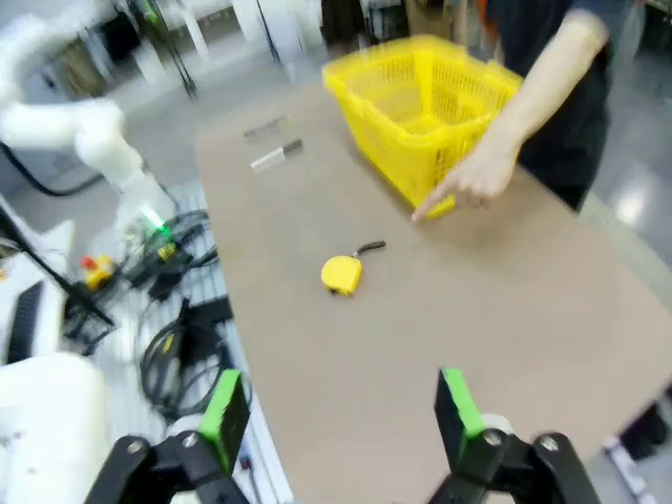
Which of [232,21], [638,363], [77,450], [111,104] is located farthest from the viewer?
[232,21]

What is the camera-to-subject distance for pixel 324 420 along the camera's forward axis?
466 mm

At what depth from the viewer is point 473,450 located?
88mm

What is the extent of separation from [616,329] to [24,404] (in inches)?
28.90

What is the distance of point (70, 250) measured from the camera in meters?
1.022

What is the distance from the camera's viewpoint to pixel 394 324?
0.531 meters

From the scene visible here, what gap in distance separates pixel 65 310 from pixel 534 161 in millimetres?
1294

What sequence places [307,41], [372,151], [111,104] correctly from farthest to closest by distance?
[307,41] → [111,104] → [372,151]

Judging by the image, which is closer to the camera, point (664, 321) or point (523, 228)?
point (664, 321)

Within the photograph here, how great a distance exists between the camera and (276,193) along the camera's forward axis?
0.774 metres

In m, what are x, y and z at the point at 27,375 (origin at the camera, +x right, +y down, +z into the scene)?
(-0.321, 0.119, 0.289)

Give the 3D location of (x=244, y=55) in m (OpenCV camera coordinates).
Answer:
(-1.031, -2.287, 3.733)

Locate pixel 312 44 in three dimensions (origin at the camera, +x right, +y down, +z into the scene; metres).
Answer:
(-0.273, -2.414, 3.787)

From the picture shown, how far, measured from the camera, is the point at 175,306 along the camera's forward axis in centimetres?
84.1

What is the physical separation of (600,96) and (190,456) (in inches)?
33.34

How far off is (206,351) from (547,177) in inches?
32.99

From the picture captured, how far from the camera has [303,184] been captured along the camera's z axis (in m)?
0.771

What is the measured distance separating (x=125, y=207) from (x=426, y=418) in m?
0.924

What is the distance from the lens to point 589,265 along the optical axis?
509 millimetres

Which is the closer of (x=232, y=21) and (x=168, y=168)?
(x=168, y=168)

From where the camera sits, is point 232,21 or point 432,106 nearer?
point 432,106

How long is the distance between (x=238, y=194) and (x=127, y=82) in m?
3.693

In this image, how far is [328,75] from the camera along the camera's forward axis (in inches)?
26.59
